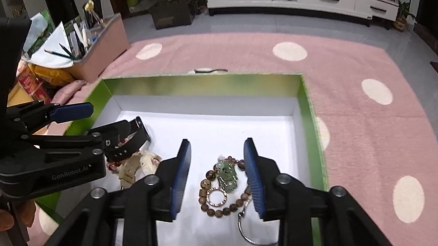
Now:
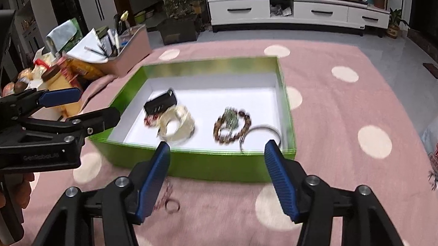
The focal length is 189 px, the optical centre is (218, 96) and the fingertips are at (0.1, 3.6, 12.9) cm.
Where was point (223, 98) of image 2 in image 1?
[217, 131]
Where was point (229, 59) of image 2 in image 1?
[230, 74]
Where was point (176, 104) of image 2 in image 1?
[148, 140]
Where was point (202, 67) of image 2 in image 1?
[189, 83]
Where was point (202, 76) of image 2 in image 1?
[190, 97]
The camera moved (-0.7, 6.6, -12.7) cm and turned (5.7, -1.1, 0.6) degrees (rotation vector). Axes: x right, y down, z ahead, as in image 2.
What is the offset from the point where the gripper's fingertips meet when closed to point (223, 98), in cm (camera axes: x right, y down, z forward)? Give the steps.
Same point in image 1: (217, 131)
Lens distortion: small
Corrected for the turn = (217, 131) rotated by (-5.7, 1.1, -0.6) degrees = (221, 151)
Shift in y = 151 − 98 = 53 px
Pixels from centre = 151 − 96 = 55 px
Depth = (focal length × move down − pixels from centre × move ahead) / shift = (189 × 6.6 − 55 × (-12.7)) / 53 = (1247.4 − (-698.5)) / 53 = 1945.9 / 53 = 36.7 cm
Right of the camera = (x − centre x) × depth / focal length = (223 − 218) × 36.7 / 189 = 1.0 cm
Down from the camera = (y − centre y) × depth / focal length = (98 − 96) × 36.7 / 189 = 0.4 cm
From the fingertips = (right, down, depth) − fingertips = (1.0, 0.4, 36.7) − (0.1, 3.6, 12.9) = (0.9, -3.2, 23.8) cm
Would closing now pinch that exact spot? no
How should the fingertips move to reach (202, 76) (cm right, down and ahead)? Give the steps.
Same point in image 1: (190, 97)
Lens distortion: small
Corrected for the turn = (190, 97) rotated by (-5.7, 1.1, -0.6) degrees = (194, 116)
Shift in y = 116 − 76 = 40 px
Pixels from centre = 116 − 96 = 20 px
Depth = (focal length × move down − pixels from centre × move ahead) / shift = (189 × 6.6 − 20 × (-12.7)) / 40 = (1247.4 − (-254)) / 40 = 1501.4 / 40 = 37.5 cm
Right of the camera = (x − centre x) × depth / focal length = (202 − 218) × 37.5 / 189 = -3.2 cm
Down from the camera = (y − centre y) × depth / focal length = (76 − 96) × 37.5 / 189 = -4.0 cm
From the fingertips = (right, down, depth) − fingertips = (-3.2, -4.0, 37.5) − (0.1, 3.6, 12.9) = (-3.3, -7.6, 24.6) cm
Would closing now pinch that exact spot? no
